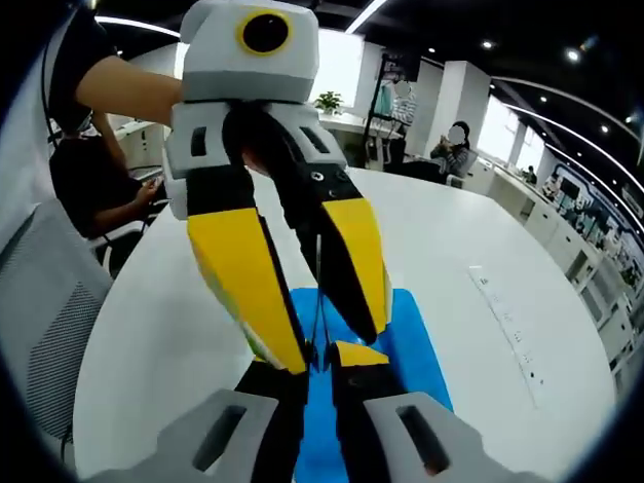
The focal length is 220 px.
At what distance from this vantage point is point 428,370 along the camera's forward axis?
146 mm

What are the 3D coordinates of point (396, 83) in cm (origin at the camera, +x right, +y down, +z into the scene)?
(60.8, -128.6, 134.6)

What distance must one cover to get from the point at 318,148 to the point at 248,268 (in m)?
0.067

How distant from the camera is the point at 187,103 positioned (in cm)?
8.1

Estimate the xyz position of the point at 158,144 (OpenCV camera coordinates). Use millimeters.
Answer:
(-2337, -1399, 2223)

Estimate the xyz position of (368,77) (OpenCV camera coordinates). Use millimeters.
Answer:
(884, -3153, 3232)

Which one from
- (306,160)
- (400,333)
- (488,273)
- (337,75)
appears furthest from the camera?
(337,75)

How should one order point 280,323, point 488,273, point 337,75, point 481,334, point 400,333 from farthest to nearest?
point 337,75 → point 488,273 → point 481,334 → point 400,333 → point 280,323

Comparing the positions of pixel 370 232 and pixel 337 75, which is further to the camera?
pixel 337 75

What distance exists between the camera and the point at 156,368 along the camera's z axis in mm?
137

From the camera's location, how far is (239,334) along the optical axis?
194 millimetres

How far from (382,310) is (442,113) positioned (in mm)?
4634

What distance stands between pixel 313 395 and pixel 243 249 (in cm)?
16.0

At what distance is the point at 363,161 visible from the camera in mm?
2258

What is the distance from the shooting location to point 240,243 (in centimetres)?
6.6

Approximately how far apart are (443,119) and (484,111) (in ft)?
3.190

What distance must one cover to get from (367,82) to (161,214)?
14.383ft

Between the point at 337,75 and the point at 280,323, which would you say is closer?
the point at 280,323

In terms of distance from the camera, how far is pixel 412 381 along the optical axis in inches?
6.26

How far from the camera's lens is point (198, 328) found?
18.7cm

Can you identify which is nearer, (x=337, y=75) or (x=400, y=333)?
(x=400, y=333)

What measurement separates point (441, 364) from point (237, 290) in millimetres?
238

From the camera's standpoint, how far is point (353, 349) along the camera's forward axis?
0.310 feet
